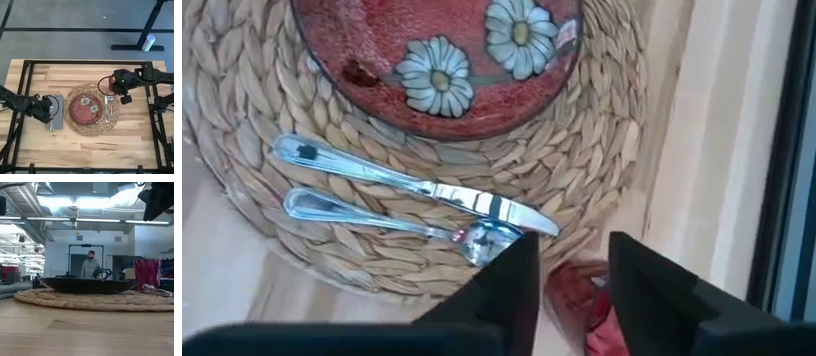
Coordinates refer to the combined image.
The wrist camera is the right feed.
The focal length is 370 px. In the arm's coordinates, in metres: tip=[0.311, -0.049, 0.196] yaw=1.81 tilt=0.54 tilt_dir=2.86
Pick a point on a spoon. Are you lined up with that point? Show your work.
Spoon: at (484, 242)
Where the gripper would land: (491, 236)
Error right in the image ≈ -0.005 m
Error up in the image ≈ -0.004 m
Image right, in the arm's axes = (cos(yaw), sin(yaw)) = (cos(1.81), sin(1.81)) = (-0.237, 0.972)
Image up, in the arm's axes = (-sin(yaw), cos(yaw)) = (-0.972, -0.237)
Move = error right × image right + error up × image up = -0.005 × (-0.237, 0.972) + (-0.004) × (-0.972, -0.237) = (0.005, -0.004) m
Goal = tip + move = (0.311, -0.049) + (0.005, -0.004) = (0.316, -0.053) m
Distance to move = √(0.005² + (-0.004)²) = 0.006 m
Lined up (within 0.02 m)? 0.006 < 0.02, so yes
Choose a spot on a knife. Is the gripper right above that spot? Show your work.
Knife: at (420, 187)
Where the gripper would land: (491, 236)
Error right in the image ≈ -0.053 m
Error up in the image ≈ 0.038 m
Image right, in the arm's axes = (cos(yaw), sin(yaw)) = (cos(1.81), sin(1.81)) = (-0.237, 0.972)
Image up, in the arm's axes = (-sin(yaw), cos(yaw)) = (-0.972, -0.237)
Move = error right × image right + error up × image up = -0.053 × (-0.237, 0.972) + 0.038 × (-0.972, -0.237) = (-0.024, -0.061) m
Goal = tip + move = (0.311, -0.049) + (-0.024, -0.061) = (0.287, -0.110) m
Distance to move = √((-0.024)² + (-0.061)²) = 0.066 m
Lined up (within 0.02 m)? 0.066 ≥ 0.02, so no
